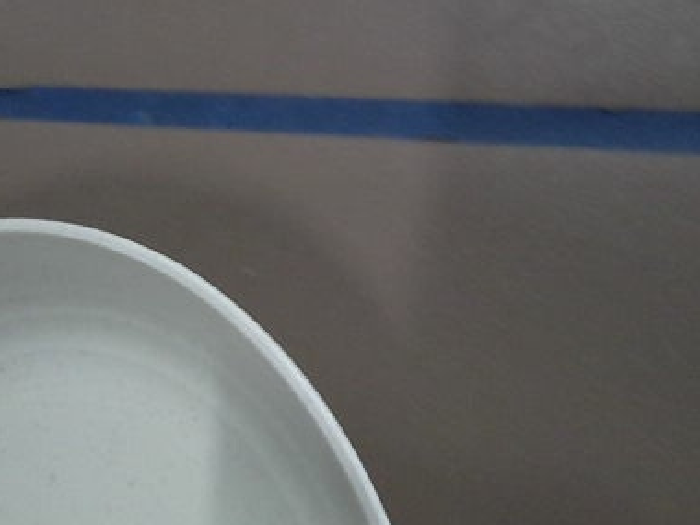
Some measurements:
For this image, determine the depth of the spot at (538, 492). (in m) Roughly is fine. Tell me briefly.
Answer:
Relative to the camera, the spot at (538, 492) sits at a depth of 0.19 m.
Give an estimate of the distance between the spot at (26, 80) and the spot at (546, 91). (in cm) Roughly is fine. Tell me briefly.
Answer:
Straight-line distance, the spot at (26, 80) to the spot at (546, 91): 14 cm.
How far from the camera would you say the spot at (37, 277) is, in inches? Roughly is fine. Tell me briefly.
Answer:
Seen from the camera, the spot at (37, 277) lies at a depth of 8 in.
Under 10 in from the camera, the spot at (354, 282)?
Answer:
Yes.
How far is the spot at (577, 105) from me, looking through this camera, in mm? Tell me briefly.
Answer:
Along the camera's viewing axis, the spot at (577, 105) is 203 mm out.
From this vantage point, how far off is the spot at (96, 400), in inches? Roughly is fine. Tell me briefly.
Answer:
The spot at (96, 400) has a depth from the camera of 8 in.
